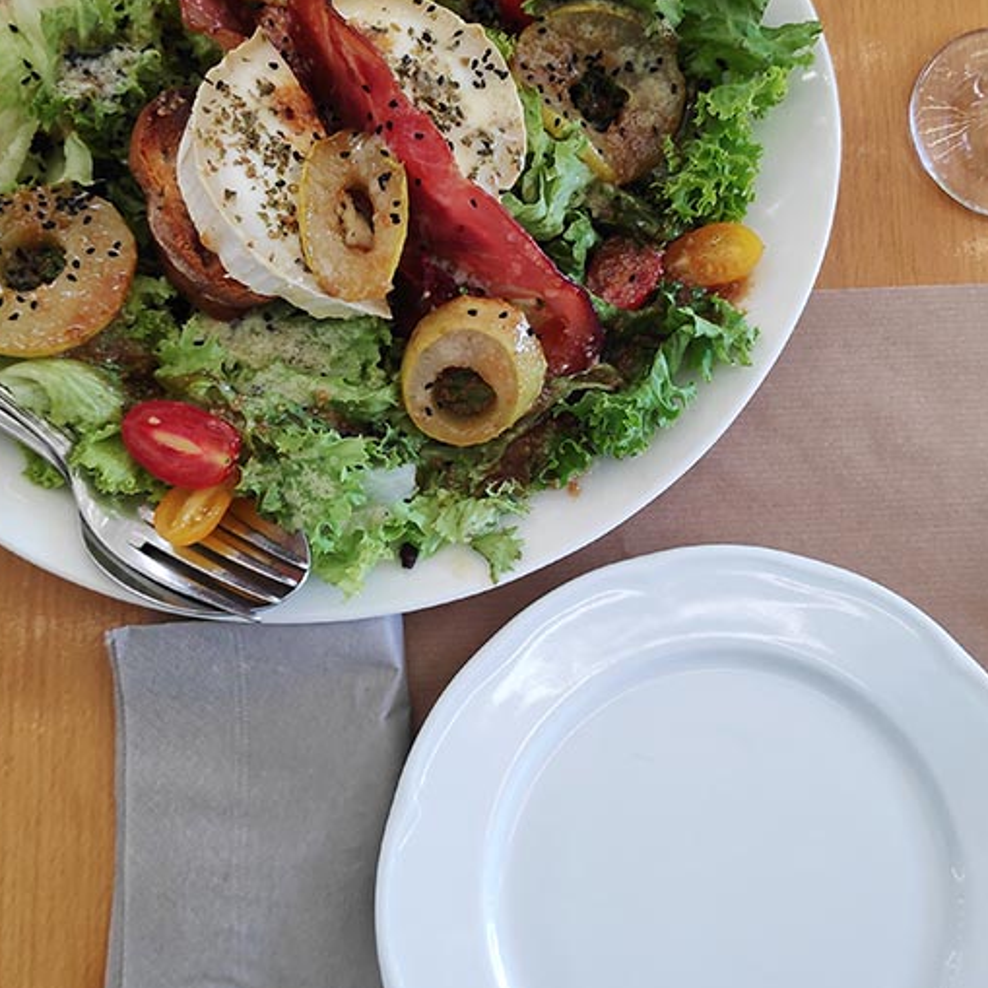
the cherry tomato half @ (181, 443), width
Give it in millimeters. I'd put it at 23 millimeters.
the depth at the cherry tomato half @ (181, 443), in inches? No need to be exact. Its depth is about 25 inches.
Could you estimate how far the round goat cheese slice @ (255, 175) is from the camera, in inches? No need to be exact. Maybe 25 inches.
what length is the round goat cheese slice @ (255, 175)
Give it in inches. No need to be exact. Approximately 3 inches.
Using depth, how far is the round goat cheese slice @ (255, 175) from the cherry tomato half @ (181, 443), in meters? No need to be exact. The distance is about 0.08 meters.
